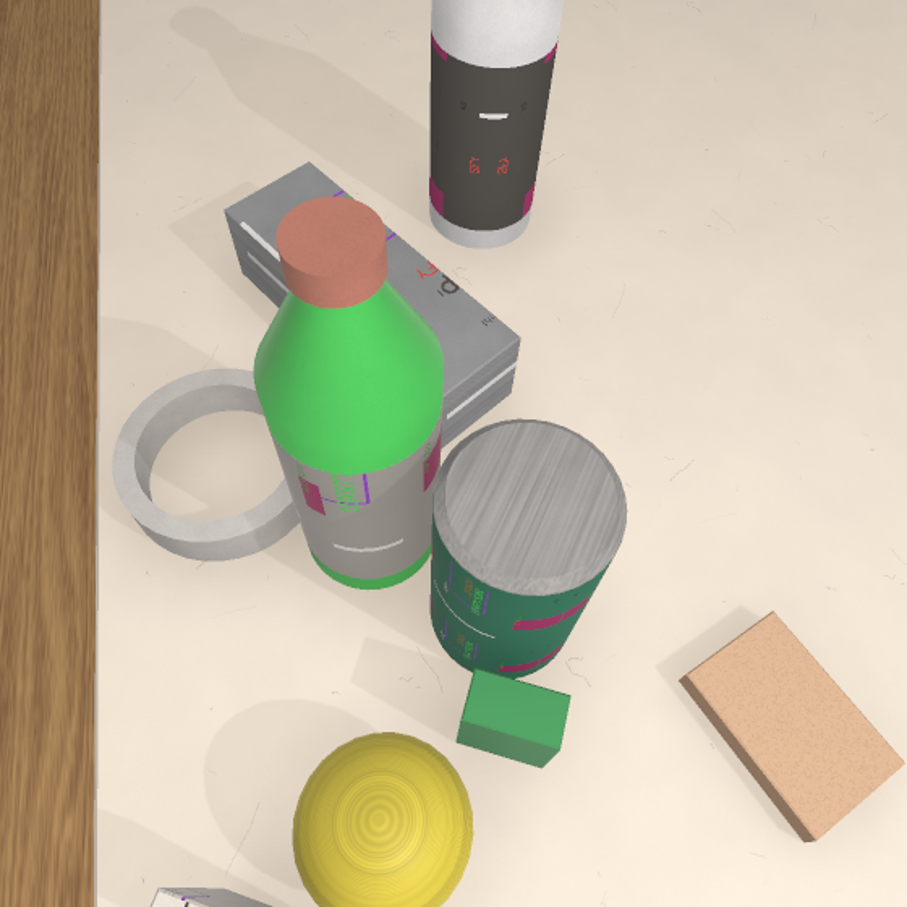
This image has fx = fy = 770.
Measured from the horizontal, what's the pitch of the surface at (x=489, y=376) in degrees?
90
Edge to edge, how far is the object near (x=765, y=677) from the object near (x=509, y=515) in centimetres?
5.3
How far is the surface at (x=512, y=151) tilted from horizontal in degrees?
90
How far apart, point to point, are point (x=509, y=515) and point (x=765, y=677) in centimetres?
16.6
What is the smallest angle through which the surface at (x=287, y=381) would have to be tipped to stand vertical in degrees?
26
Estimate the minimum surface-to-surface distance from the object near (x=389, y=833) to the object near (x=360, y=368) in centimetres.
7.1
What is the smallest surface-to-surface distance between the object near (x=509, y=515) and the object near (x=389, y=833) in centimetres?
4.0
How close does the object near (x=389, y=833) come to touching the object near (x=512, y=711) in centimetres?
1.2
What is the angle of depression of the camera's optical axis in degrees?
61
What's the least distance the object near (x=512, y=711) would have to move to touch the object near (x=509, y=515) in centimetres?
0.9
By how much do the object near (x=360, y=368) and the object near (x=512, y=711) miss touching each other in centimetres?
6.1
